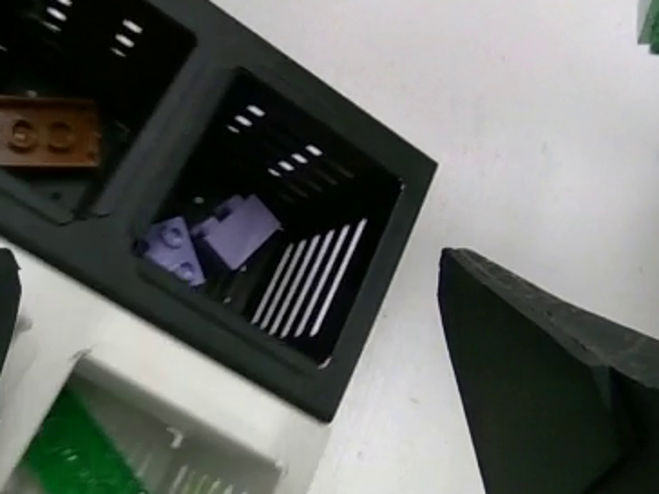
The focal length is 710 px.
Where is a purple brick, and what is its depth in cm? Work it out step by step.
Location: (248, 223)
Edges: (217, 253), (264, 206)
Size in the image = √((264 − 217)² + (253 − 206)²) = 66 px
Real size ≈ 3.0 cm
Distance = focal length × real size ÷ size in the image = 710 × 3.0 ÷ 66 = 32.3 cm
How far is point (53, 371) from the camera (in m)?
0.202
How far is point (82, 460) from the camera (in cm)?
29.1
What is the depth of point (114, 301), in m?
0.215
